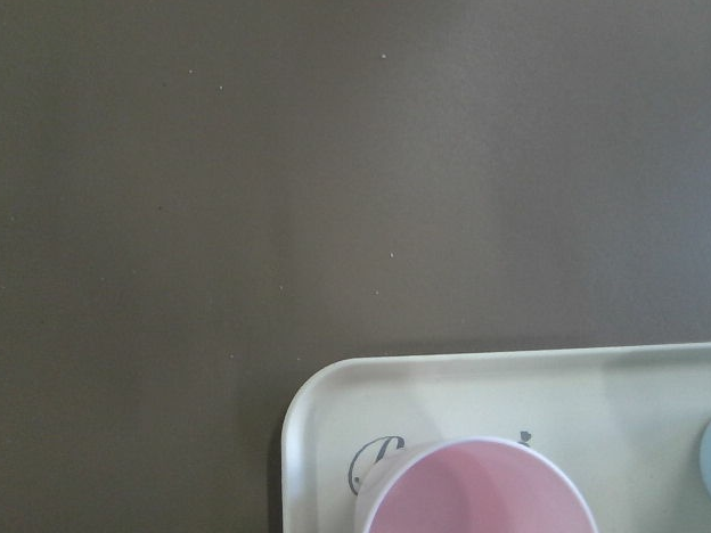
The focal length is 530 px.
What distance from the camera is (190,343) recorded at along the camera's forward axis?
0.24 m

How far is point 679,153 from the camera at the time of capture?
0.972 feet

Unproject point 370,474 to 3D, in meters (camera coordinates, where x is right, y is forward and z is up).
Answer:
(0.007, 0.237, -0.093)

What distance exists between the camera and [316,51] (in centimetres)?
28.1

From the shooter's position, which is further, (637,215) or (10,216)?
(637,215)

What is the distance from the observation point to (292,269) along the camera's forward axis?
10.04 inches

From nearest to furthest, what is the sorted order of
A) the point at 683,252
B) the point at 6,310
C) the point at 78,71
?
the point at 6,310
the point at 78,71
the point at 683,252

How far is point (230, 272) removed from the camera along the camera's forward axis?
0.25 m

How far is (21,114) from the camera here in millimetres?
254

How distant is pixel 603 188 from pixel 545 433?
5.24 inches

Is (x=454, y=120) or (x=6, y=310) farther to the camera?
(x=454, y=120)

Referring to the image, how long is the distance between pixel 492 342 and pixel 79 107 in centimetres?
23.3

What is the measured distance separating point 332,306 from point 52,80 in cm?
17.7

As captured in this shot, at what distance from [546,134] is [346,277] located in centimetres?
13.5

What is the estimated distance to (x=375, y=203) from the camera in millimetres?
267

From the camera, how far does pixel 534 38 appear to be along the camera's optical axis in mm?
300

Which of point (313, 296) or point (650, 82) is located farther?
point (650, 82)

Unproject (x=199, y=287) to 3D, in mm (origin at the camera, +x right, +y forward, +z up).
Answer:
(-73, 248, -10)

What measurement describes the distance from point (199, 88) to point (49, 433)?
0.18m

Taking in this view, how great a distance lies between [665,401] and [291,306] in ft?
0.63

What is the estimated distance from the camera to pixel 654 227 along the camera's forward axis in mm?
285

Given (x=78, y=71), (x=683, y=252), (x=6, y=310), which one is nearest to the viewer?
(x=6, y=310)

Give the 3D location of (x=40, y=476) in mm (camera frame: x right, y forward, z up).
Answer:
(-134, 223, -89)
